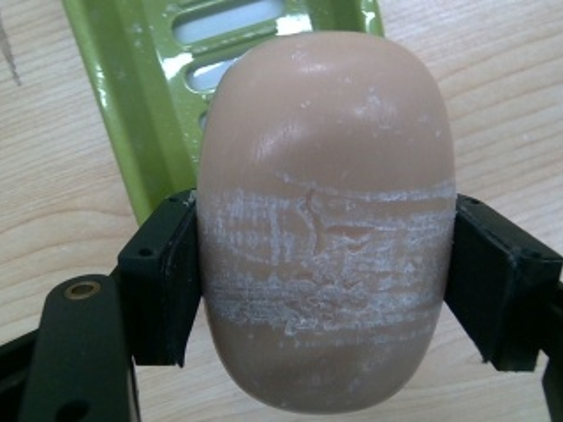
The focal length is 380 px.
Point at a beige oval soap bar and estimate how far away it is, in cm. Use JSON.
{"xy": [328, 190], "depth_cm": 7.2}
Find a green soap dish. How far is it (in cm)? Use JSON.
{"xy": [159, 46], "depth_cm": 14.6}
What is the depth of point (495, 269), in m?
0.073
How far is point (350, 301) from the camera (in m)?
0.077
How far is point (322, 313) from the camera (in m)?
0.077
